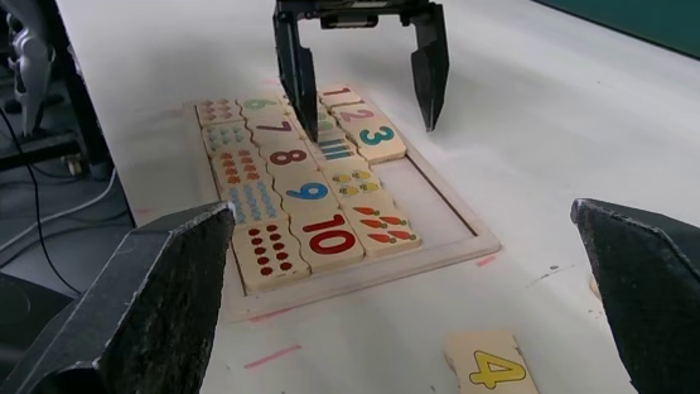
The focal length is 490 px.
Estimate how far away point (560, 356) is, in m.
0.19
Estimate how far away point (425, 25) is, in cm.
29.9
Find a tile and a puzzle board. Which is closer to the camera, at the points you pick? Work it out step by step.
Tile: pixel (496, 383), depth ≈ 17.5 cm
Puzzle board: pixel (341, 214), depth ≈ 24.6 cm
Compare the depths: 17.5 < 24.6
Closer: tile
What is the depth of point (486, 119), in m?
0.34
